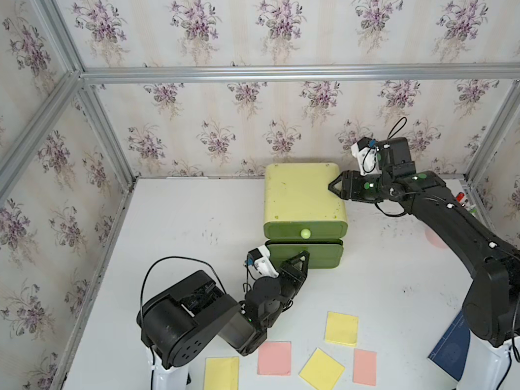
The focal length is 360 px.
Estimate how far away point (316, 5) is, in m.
0.870
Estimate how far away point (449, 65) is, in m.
0.981
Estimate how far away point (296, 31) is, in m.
0.916
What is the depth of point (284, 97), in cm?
105.1
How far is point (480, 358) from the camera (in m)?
0.581
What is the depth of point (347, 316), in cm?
91.8
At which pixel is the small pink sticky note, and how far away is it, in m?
(365, 365), 0.851 m
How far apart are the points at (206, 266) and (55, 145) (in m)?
0.606
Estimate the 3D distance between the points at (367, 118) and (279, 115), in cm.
27.2
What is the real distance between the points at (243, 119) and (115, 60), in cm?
37.1
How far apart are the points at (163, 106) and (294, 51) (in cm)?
41.6
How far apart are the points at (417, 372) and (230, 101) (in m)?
0.870
